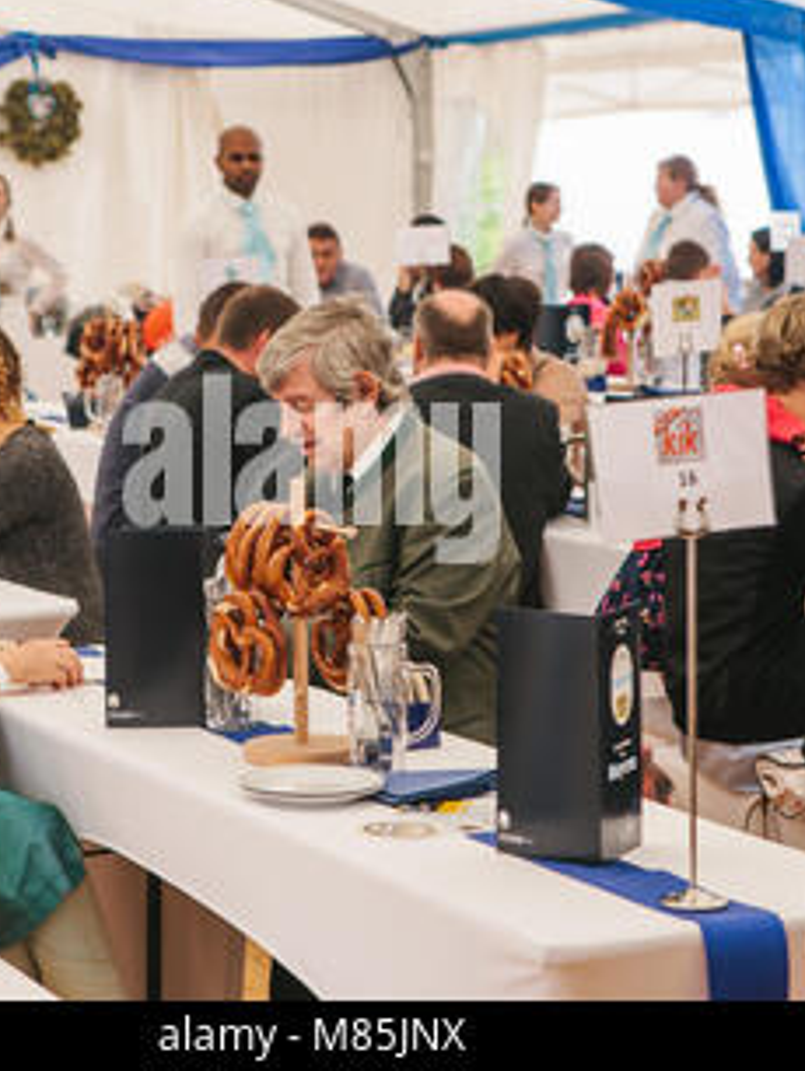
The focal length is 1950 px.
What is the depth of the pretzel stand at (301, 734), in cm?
257.4
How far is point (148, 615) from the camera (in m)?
2.82
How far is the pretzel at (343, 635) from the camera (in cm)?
257.6
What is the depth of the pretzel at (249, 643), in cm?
256.1
